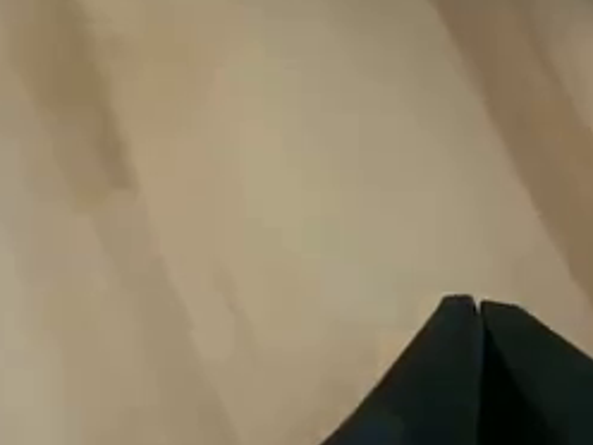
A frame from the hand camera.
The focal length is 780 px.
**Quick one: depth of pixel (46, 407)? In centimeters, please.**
24.3 centimeters or so.

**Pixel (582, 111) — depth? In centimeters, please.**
That's 23.6 centimeters.

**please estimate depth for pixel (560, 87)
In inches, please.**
Roughly 9.4 inches.

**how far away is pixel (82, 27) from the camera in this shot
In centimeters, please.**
26.8 centimeters or so.

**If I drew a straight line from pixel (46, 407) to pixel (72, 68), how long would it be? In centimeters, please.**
About 10.8 centimeters, straight-line.

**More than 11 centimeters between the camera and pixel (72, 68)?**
Yes.

